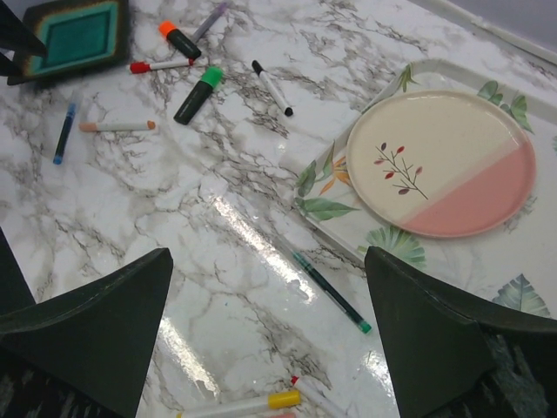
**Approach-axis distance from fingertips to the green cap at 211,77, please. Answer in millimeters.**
Approximately 410 millimeters.

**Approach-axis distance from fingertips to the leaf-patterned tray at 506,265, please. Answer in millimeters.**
Approximately 100 millimeters.

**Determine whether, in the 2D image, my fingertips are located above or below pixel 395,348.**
In the 2D image, the fingertips are above pixel 395,348.

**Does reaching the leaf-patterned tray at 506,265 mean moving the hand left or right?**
Looks like right.

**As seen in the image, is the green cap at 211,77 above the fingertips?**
Yes.

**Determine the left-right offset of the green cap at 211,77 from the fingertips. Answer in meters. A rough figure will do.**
Estimate: 0.10 meters left.

